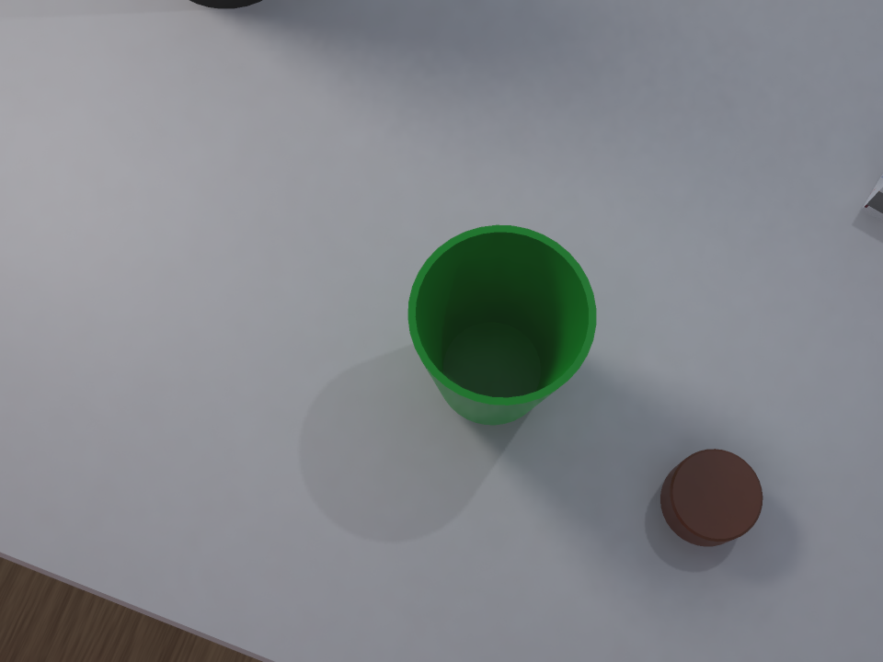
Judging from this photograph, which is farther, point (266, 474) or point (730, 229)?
point (730, 229)

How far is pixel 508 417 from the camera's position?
47.9 cm

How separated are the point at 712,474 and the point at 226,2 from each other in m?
0.332

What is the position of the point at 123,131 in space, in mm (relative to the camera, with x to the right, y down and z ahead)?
(-157, -99, 552)

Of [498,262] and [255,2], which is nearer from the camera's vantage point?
[498,262]

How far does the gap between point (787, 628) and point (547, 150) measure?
0.248 metres

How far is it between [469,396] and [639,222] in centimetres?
16.4

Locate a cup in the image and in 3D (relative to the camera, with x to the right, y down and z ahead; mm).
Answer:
(500,321), at (28, -4, 519)

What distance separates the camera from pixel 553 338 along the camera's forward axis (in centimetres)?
48.8

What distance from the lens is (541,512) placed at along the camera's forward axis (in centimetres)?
50.0

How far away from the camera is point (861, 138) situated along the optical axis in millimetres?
552

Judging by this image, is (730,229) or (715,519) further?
(730,229)

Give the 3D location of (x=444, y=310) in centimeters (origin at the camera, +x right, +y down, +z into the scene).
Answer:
(0.1, -0.9, 48.2)

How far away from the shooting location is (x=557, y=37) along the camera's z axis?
56.7cm

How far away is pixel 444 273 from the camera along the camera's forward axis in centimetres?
45.4

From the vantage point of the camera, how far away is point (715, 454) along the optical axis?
0.483 meters

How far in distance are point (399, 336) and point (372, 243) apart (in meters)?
0.048

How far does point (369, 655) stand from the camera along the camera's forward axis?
48.3cm
